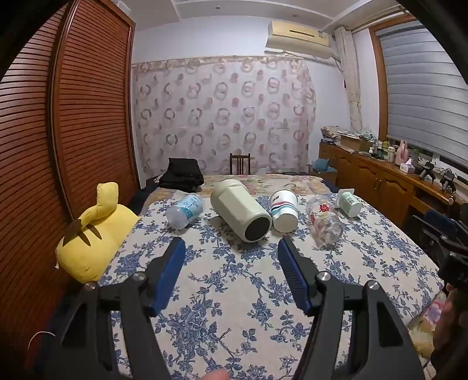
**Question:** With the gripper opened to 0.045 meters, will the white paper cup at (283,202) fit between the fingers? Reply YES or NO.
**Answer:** NO

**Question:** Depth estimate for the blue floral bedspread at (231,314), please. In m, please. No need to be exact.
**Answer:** 0.19 meters

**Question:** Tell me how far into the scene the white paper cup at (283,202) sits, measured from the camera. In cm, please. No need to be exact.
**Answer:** 37 centimeters

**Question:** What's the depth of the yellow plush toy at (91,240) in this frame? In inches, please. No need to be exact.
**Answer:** 18 inches

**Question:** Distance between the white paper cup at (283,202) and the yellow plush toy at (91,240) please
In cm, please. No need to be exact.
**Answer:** 60 centimeters

